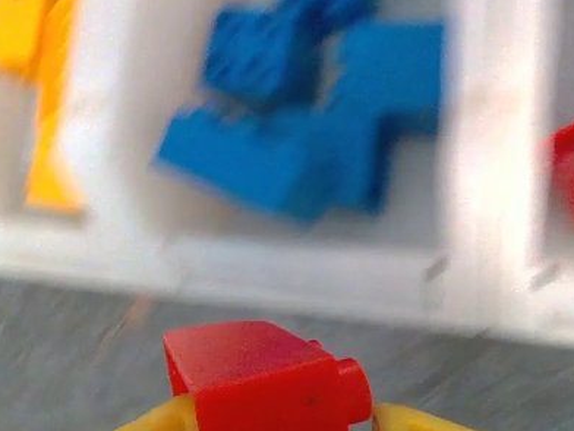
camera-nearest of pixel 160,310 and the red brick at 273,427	red brick at 273,427
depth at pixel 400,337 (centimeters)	21.0
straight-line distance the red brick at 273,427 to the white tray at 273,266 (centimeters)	11.5
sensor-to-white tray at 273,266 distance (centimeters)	18.7
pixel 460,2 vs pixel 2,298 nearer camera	pixel 460,2
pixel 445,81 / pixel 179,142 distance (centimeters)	8.8
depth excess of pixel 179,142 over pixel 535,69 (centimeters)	5.1
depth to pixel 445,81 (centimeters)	18.3
